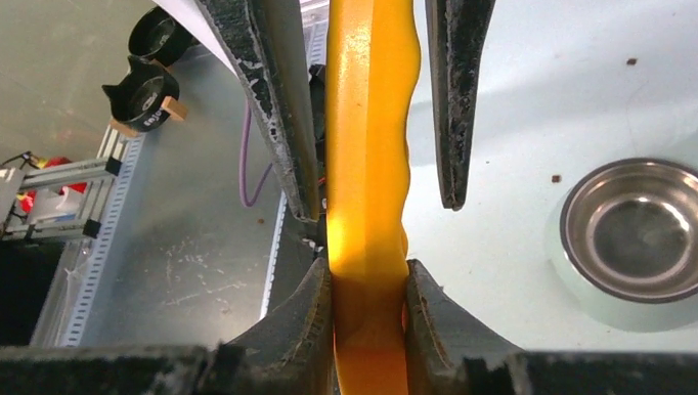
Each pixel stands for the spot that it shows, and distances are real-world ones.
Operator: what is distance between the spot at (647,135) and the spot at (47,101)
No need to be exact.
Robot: approx. 193 cm
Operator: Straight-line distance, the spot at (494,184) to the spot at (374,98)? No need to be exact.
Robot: approx. 43 cm
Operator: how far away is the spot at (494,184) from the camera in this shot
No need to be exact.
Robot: approx. 50 cm
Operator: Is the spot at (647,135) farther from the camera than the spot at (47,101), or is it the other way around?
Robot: the spot at (47,101)
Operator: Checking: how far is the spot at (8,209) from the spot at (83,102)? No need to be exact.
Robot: approx. 102 cm
